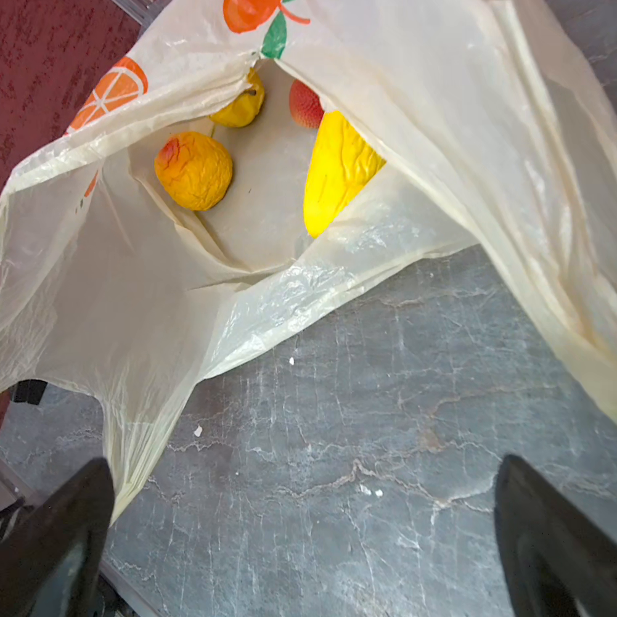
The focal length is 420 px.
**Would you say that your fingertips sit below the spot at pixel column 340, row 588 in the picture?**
no

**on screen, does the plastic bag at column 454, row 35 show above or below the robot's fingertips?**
above

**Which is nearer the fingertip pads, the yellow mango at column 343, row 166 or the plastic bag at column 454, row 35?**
the plastic bag

